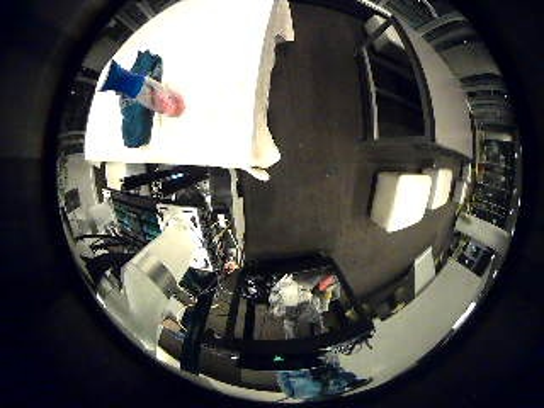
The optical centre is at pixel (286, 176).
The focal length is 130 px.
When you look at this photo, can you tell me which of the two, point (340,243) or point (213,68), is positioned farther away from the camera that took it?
Point (340,243) is further.
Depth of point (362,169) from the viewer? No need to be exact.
Looks like 1.10 m.
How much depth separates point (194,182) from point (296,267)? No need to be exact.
Just about 0.44 m.
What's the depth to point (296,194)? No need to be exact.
Close to 1.00 m.
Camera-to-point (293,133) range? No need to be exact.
I'd estimate 0.95 m.
